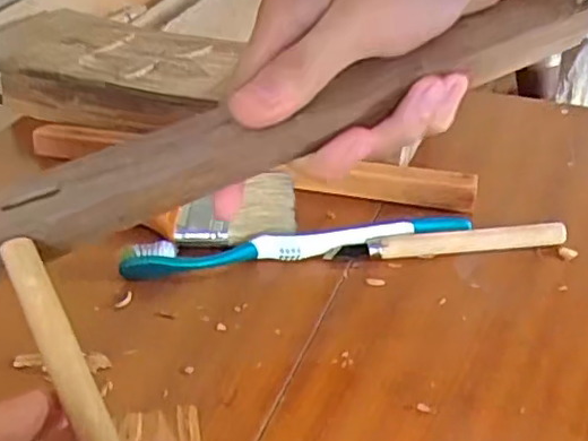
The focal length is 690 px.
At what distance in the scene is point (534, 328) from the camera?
332mm

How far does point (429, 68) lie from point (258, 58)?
7.1 cm

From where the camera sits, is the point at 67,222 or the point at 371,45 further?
the point at 371,45

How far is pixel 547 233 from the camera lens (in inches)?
14.99

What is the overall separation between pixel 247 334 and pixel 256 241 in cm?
5.9

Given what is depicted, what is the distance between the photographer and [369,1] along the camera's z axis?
0.264m

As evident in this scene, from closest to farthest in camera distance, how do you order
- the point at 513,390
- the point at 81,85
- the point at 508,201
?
the point at 513,390 → the point at 508,201 → the point at 81,85

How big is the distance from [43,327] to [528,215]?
289mm

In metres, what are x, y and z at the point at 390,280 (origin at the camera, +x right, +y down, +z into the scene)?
(0.049, 0.031, 0.360)

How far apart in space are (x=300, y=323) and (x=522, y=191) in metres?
0.178

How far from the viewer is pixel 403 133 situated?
290 mm

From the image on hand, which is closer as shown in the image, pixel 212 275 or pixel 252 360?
pixel 252 360

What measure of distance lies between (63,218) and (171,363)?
96 mm

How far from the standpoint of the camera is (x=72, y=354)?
0.210 metres

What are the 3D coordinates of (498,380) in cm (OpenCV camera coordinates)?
(8.8, 6.9, 30.5)

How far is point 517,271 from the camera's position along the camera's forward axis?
1.199ft

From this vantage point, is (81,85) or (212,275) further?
(81,85)

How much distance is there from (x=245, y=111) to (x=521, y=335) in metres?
0.171

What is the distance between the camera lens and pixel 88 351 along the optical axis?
0.308 metres

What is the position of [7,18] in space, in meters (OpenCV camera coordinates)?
(-0.479, -0.337, 1.132)

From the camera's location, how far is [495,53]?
0.299 metres

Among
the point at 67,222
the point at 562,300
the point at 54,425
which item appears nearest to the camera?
the point at 54,425

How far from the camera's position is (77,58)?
0.531 m
